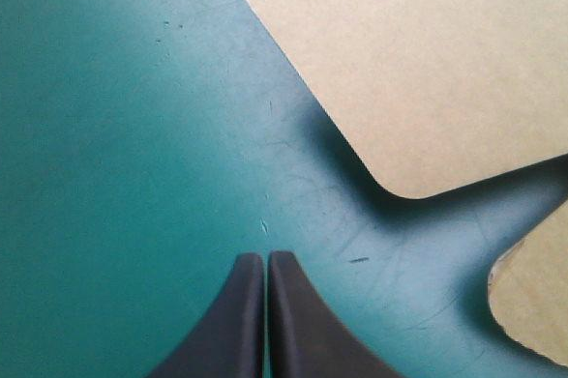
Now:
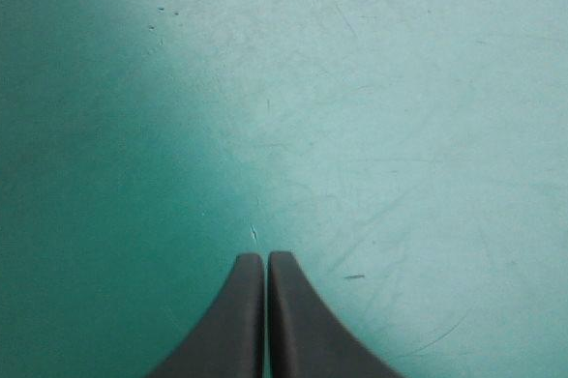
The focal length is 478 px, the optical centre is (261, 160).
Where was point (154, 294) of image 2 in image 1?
[175, 286]
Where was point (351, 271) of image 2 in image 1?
[356, 255]
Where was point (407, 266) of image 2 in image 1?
[408, 247]
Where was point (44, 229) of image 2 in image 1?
[70, 232]
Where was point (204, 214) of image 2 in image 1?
[217, 210]
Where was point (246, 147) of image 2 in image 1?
[252, 146]
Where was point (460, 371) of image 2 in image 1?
[461, 341]
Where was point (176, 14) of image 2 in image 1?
[180, 26]
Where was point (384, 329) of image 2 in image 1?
[389, 306]
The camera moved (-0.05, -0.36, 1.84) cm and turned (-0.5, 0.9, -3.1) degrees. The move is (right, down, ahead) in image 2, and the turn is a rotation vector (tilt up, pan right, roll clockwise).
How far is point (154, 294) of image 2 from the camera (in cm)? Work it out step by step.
Match in image 1: (175, 286)
Lens distortion: small
Without the rotation = (175, 286) rotated by (0.5, -0.9, 3.1) degrees = (161, 277)
Disparity in y = 277 − 294 = -17 px
Pixels from centre = 277 − 160 = 117 px
Depth = (focal length × move down − pixels from centre × move ahead) ÷ disparity = (478 × (-0.36) − 117 × 1.84) ÷ (-17) = (-172.08 − 215.28) ÷ (-17) = -387.36 ÷ (-17) = 22.8 cm
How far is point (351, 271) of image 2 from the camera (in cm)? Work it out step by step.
Match in image 1: (356, 255)
Lens distortion: small
Without the rotation = (356, 255) rotated by (0.5, -0.9, 3.1) degrees = (343, 255)
Disparity in y = 255 − 271 = -16 px
Pixels from centre = 255 − 160 = 95 px
Depth = (focal length × move down − pixels from centre × move ahead) ÷ disparity = (478 × (-0.36) − 95 × 1.84) ÷ (-16) = (-172.08 − 174.8) ÷ (-16) = -346.88 ÷ (-16) = 21.7 cm
